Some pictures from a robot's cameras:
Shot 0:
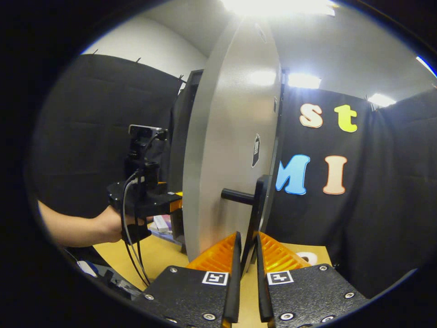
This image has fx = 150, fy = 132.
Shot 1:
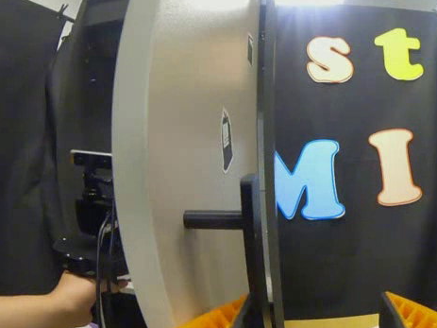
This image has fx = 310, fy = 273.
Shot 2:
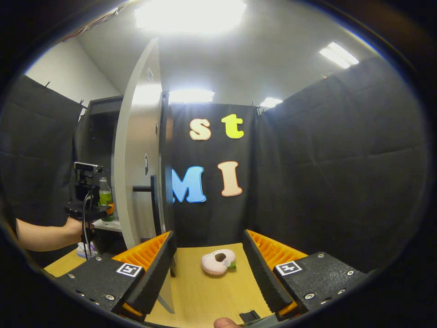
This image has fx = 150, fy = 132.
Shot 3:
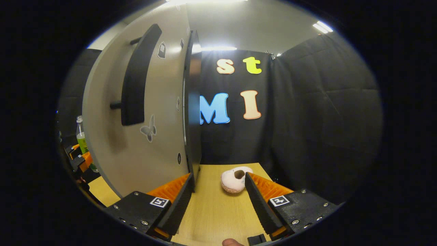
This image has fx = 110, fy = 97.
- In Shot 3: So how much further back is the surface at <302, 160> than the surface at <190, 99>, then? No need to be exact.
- approx. 14 centimeters
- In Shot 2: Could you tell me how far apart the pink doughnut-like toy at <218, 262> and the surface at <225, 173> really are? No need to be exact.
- approx. 71 centimeters
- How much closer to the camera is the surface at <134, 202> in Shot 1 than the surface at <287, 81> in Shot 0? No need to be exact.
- 27 centimeters
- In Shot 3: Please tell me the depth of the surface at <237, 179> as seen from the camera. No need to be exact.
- approx. 44 centimeters
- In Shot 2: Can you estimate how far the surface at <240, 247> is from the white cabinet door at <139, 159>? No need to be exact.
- approx. 85 centimeters
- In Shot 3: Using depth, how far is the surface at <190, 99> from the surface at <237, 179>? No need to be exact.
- approx. 44 centimeters
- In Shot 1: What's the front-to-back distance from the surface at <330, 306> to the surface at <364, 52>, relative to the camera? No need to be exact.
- approx. 16 centimeters
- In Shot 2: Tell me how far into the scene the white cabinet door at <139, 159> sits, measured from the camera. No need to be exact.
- approx. 23 centimeters
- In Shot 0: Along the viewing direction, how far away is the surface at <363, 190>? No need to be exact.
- approx. 56 centimeters
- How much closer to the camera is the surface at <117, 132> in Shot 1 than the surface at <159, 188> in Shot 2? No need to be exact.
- 36 centimeters
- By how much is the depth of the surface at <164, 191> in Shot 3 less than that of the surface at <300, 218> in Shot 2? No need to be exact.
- 62 centimeters
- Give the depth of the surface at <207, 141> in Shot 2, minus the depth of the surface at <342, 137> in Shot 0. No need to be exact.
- 42 centimeters
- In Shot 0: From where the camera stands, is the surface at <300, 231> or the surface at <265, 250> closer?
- the surface at <265, 250>
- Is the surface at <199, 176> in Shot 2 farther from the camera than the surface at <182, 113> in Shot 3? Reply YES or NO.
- YES
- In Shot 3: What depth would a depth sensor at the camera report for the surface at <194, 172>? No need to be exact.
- approx. 44 centimeters
